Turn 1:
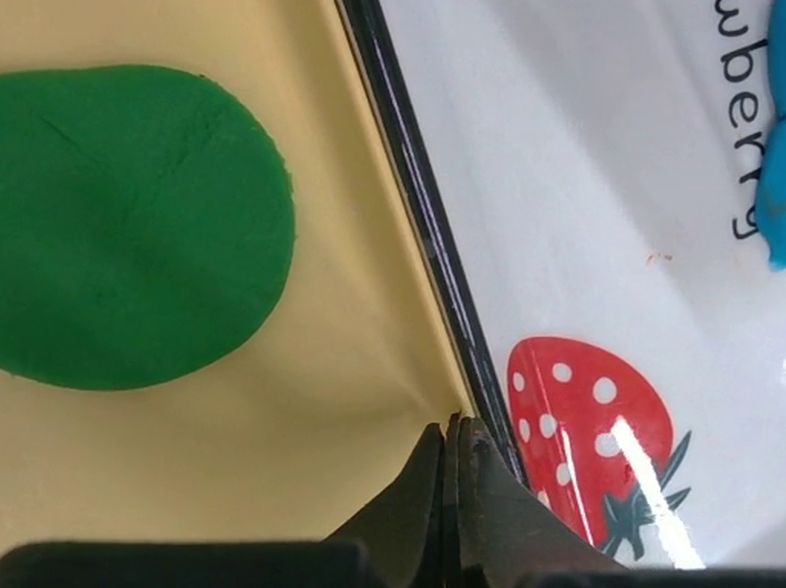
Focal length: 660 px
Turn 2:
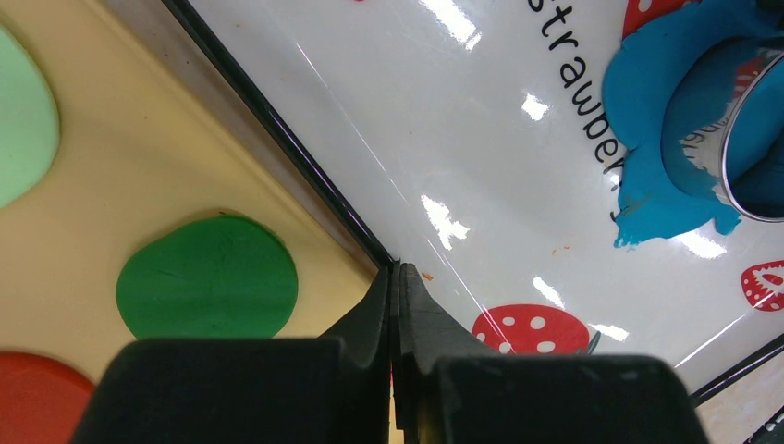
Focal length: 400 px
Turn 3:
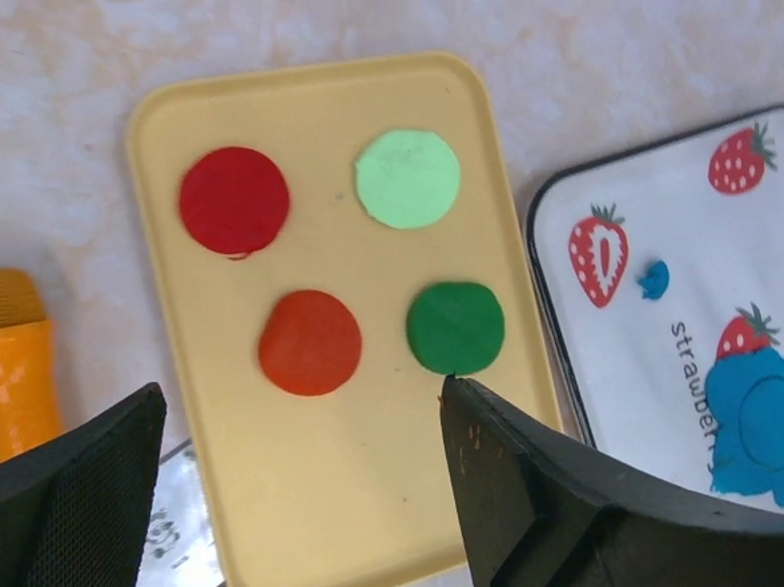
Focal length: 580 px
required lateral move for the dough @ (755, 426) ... right
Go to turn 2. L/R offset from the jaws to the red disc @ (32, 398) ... left 0.14 m
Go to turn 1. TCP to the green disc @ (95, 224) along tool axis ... 0.01 m
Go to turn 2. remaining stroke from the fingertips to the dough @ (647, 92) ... 0.07 m
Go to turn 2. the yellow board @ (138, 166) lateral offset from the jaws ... left 0.09 m
